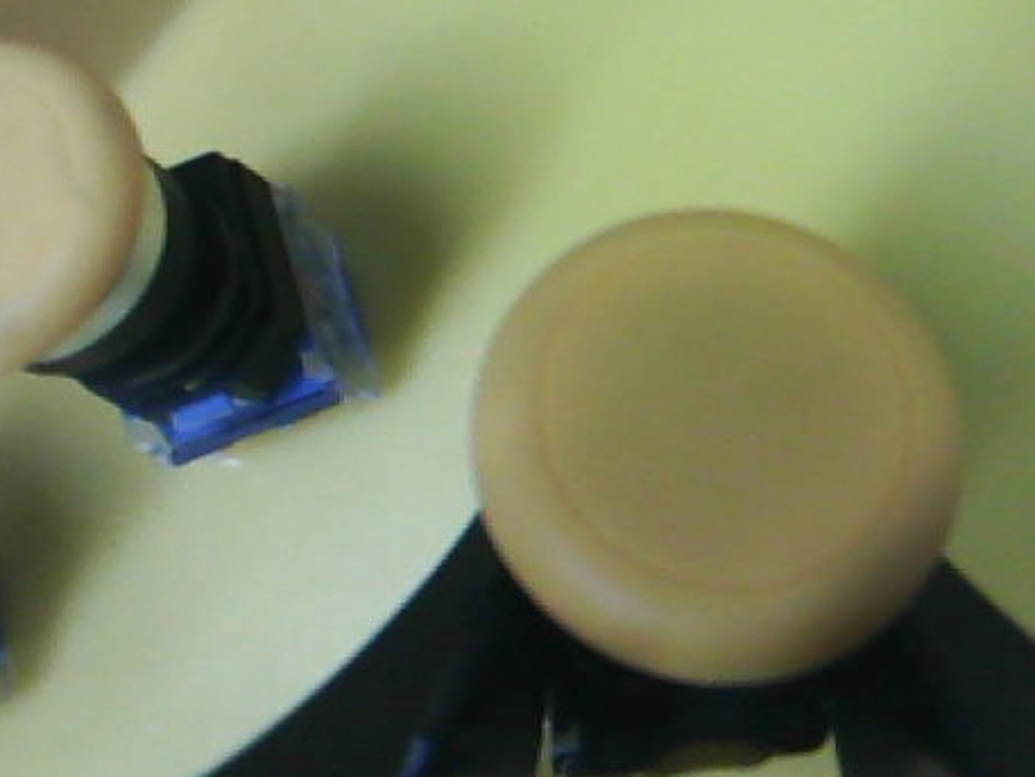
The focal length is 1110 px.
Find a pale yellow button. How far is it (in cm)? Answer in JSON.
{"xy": [719, 413], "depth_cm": 7.6}
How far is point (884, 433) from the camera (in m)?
0.075
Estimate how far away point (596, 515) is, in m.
0.074
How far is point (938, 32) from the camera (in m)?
0.190
